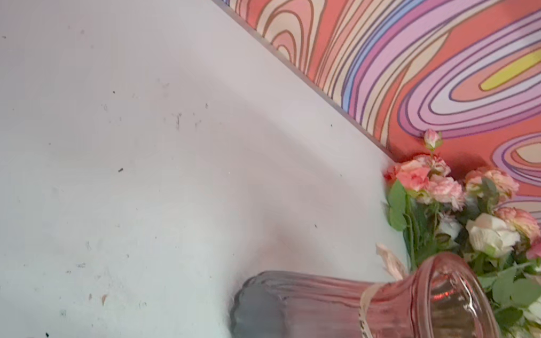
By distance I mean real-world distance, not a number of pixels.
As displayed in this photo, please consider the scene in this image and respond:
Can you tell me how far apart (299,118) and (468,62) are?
0.269 m

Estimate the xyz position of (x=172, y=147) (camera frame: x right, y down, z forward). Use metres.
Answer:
(-0.115, -0.024, 0.400)

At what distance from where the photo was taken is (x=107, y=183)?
0.335m

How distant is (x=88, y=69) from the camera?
1.162 feet

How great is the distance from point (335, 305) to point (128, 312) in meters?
0.184

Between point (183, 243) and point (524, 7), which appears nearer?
point (183, 243)

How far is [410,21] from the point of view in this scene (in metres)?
0.561

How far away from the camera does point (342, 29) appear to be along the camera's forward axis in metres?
0.579

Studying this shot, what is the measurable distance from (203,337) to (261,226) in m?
0.145

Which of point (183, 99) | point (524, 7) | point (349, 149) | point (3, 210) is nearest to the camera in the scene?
point (3, 210)

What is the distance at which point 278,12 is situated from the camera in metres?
0.567

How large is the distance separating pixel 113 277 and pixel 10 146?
143mm

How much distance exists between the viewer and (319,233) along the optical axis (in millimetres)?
531

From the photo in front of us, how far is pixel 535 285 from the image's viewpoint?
25.99 inches

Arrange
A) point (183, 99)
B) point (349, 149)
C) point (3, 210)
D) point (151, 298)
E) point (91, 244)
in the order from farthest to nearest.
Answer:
point (349, 149), point (183, 99), point (151, 298), point (91, 244), point (3, 210)

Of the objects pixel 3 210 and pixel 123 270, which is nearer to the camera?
pixel 3 210

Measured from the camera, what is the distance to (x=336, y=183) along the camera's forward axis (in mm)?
592

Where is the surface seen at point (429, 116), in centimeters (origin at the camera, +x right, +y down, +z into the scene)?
(27.8, -9.0, 69.6)

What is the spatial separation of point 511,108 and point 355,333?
1.762 ft

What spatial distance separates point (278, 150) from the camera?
20.55 inches

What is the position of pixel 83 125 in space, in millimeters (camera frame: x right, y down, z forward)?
(-189, -41, 333)

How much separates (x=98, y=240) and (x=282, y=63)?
402 millimetres
